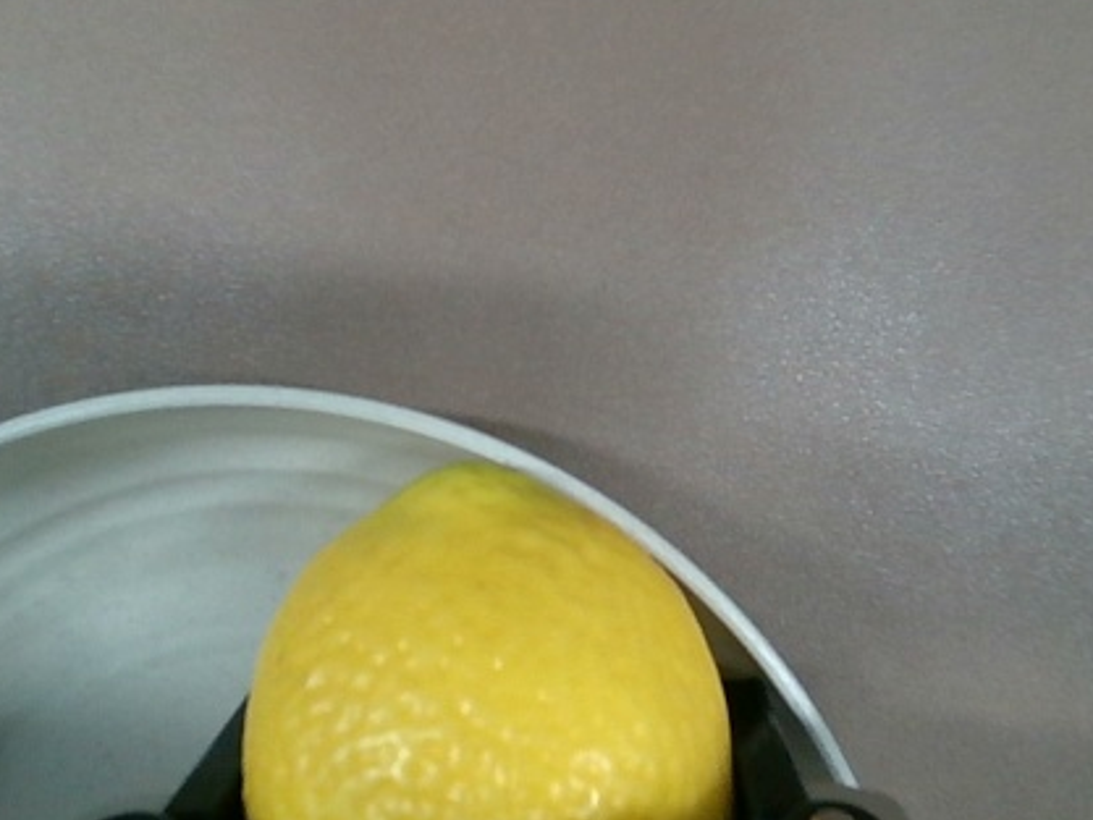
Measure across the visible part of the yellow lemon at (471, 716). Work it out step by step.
Actual size ≈ 6.0 cm
Endpoints: (245, 716), (727, 716)
Size in the image = 727 - 245 = 482 px
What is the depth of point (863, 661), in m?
0.174
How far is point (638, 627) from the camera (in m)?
0.125
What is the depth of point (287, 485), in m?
0.175
